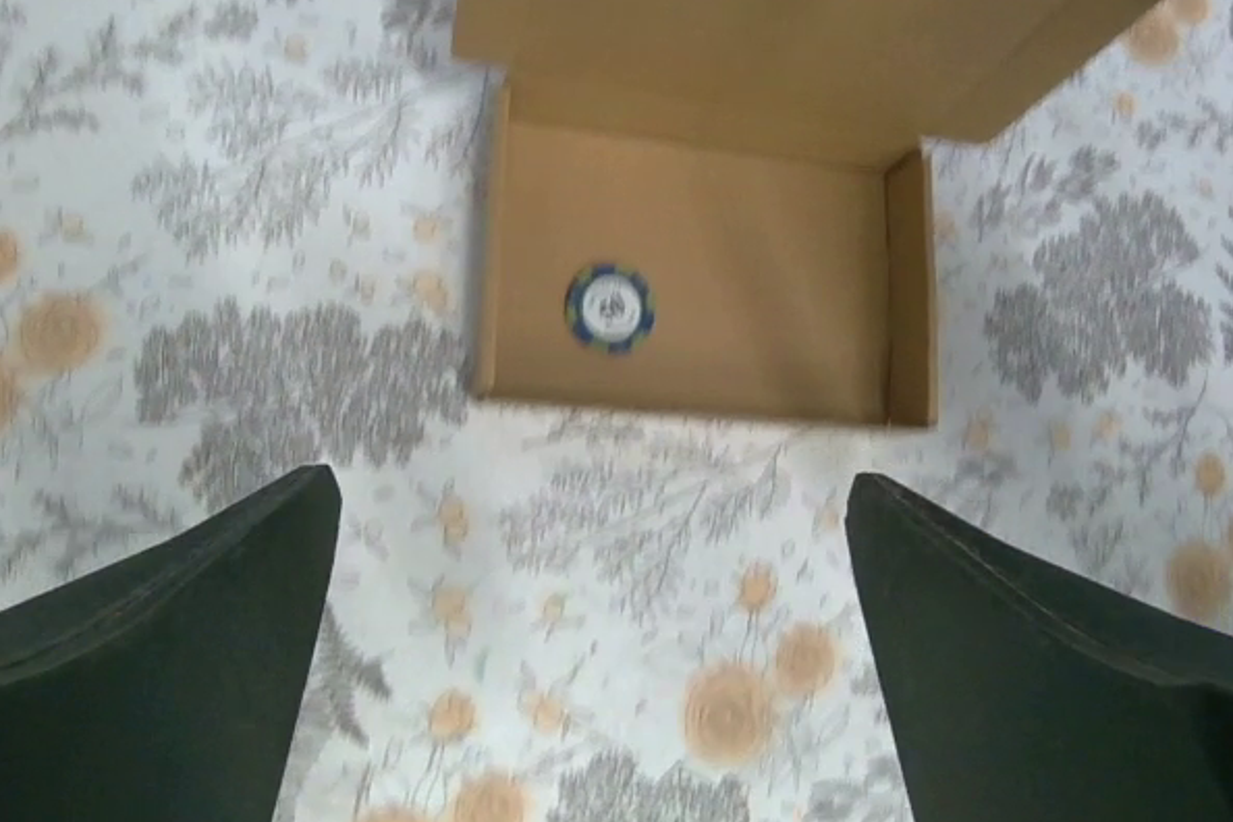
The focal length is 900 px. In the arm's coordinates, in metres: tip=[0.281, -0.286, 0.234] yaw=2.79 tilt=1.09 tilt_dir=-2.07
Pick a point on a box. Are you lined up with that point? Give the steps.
Box: pixel (750, 23)
Spot straight below the gripper: (460, 529)
Error right in the image ~ 0.094 m
Error up in the image ~ 0.187 m
Image right, in the arm's axes = (cos(yaw), sin(yaw)) = (cos(2.79), sin(2.79)) = (-0.939, 0.344)
Image up, in the arm's axes = (-sin(yaw), cos(yaw)) = (-0.344, -0.939)
Move = error right * image right + error up * image up = 0.094 * (-0.939, 0.344) + 0.187 * (-0.344, -0.939) = (-0.153, -0.143) m
Target = tip + move = (0.281, -0.286) + (-0.153, -0.143) = (0.128, -0.429) m
Distance to move = sqrt((-0.153)**2 + (-0.143)**2) = 0.209 m
Lined up (within 0.02 m)? 0.209 >= 0.02, so no
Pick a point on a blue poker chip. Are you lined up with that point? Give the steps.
Blue poker chip: pixel (609, 304)
Spot straight below the gripper: (460, 529)
Error right in the image ~ 0.062 m
Error up in the image ~ 0.098 m
Image right, in the arm's axes = (cos(yaw), sin(yaw)) = (cos(2.79), sin(2.79)) = (-0.939, 0.344)
Image up, in the arm's axes = (-sin(yaw), cos(yaw)) = (-0.344, -0.939)
Move = error right * image right + error up * image up = 0.062 * (-0.939, 0.344) + 0.098 * (-0.344, -0.939) = (-0.092, -0.071) m
Target = tip + move = (0.281, -0.286) + (-0.092, -0.071) = (0.189, -0.357) m
Distance to move = sqrt((-0.092)**2 + (-0.071)**2) = 0.116 m
Lined up (within 0.02 m)? 0.116 >= 0.02, so no
